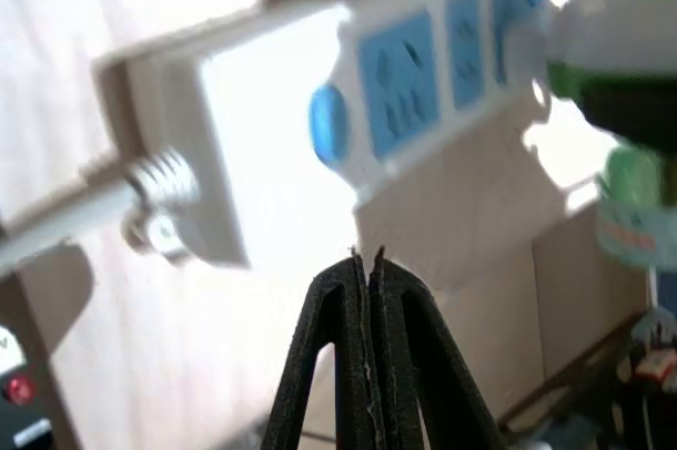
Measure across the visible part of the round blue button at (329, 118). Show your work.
Physical span ~ 2.1 cm
Opposite edges: (327, 84), (332, 165)
Span in the image = sqrt((332 - 327)**2 + (165 - 84)**2) = 81 px
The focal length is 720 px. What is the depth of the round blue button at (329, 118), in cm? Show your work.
Depth = focal length * physical span / span in the image = 720 * 2.1 / 81 = 18.7 cm
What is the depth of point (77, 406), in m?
0.177
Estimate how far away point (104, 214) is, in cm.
17.3
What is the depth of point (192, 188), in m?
0.183
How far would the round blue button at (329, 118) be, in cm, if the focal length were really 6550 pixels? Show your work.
Depth = focal length * physical span / span in the image = 6550 * 2.1 / 81 = 169.8 cm
